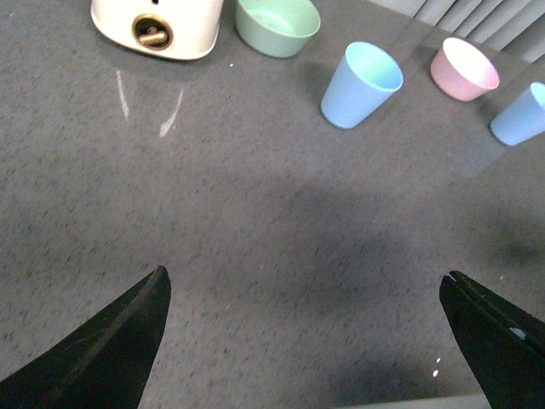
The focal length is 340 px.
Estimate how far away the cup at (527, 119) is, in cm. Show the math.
Actual size ≈ 6.3 cm
Edges: (512, 102), (540, 133)
Apparent size = √((540 - 512)² + (133 - 102)²) = 42 px
Depth = focal length × actual size / apparent size = 340 × 6.3 / 42 = 51.0 cm
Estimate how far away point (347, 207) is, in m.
0.377
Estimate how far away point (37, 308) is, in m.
0.234
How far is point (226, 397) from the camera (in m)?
0.247
